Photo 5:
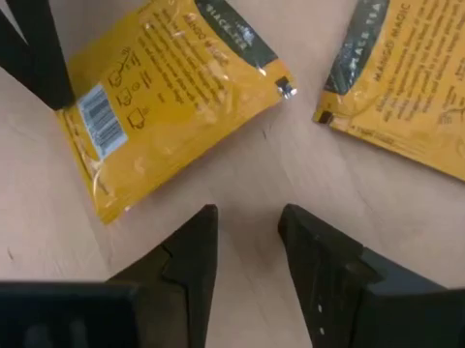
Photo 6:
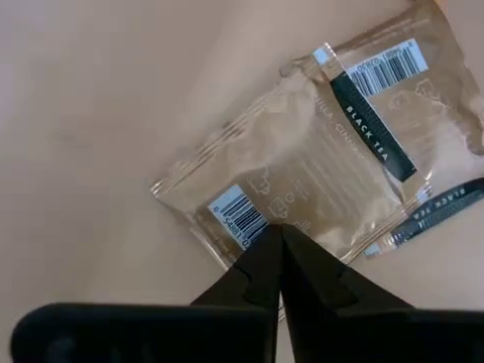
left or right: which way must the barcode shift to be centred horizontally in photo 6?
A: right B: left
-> B
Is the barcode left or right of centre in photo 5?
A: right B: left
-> B
